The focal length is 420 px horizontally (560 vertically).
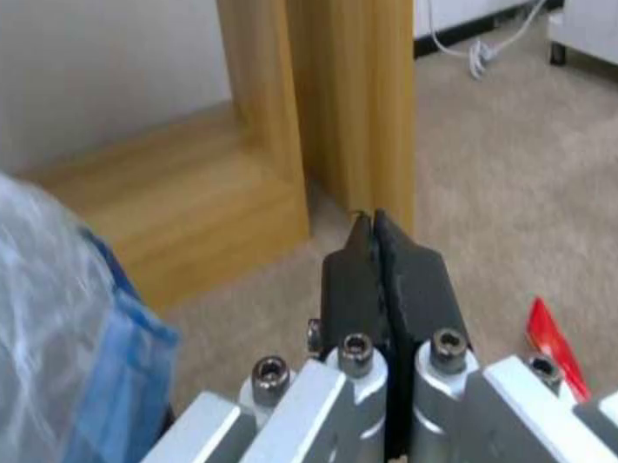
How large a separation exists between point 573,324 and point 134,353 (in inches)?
22.93

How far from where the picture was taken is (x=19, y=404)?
9.41 inches

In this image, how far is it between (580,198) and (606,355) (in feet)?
1.065

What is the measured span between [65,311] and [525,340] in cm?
56.0

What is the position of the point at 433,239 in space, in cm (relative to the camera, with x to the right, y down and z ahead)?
(22.7, 1.1, 75.8)

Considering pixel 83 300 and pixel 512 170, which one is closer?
pixel 83 300

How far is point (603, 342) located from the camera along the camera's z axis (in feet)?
1.832

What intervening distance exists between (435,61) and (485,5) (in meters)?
0.354

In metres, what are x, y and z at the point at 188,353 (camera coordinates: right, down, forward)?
(-0.182, 0.140, 0.653)

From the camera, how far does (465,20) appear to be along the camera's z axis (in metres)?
1.533

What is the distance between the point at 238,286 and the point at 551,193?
2.041 feet

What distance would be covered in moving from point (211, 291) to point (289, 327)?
0.159m

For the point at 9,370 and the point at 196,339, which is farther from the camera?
the point at 196,339

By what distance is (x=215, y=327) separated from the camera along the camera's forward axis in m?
0.681

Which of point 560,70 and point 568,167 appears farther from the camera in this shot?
point 560,70

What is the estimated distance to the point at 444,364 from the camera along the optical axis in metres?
0.091

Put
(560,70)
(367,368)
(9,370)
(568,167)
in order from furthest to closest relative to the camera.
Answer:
1. (560,70)
2. (568,167)
3. (9,370)
4. (367,368)

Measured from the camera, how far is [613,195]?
782 millimetres

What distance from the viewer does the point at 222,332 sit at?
671 mm

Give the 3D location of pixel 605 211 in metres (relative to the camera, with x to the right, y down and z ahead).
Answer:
(0.551, -0.028, 0.748)

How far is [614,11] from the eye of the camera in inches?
41.06

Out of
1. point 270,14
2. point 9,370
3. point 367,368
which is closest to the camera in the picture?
point 367,368

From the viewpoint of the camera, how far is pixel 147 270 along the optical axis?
0.704 meters
